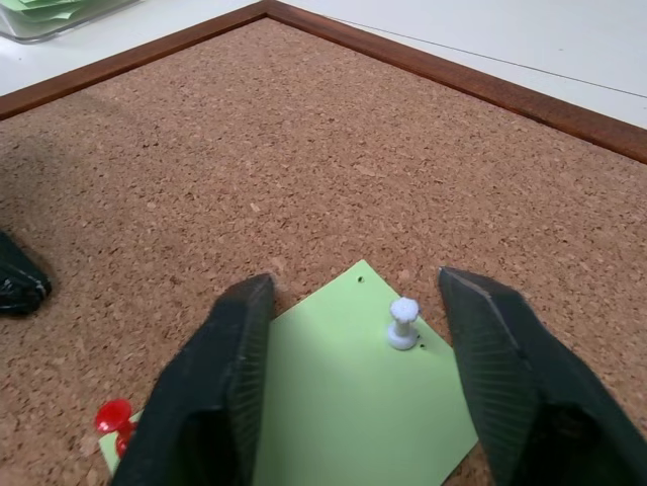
The depth of the green note at (349, 400) is 0.089m.
The distance from the white pin at (401, 323) to the green note at (349, 400) is 0.021m.
In camera coordinates, the white pin at (401, 323) has a depth of 0.089m.
The real-world distance between the point at (173, 292) and the point at (59, 434) is approximately 0.041m.
The point at (173, 292) appears at a camera distance of 0.110m.
The camera is separated from the point at (418, 465) by 0.080m.
From where the picture was taken, the point at (181, 92) is about 0.184m away.
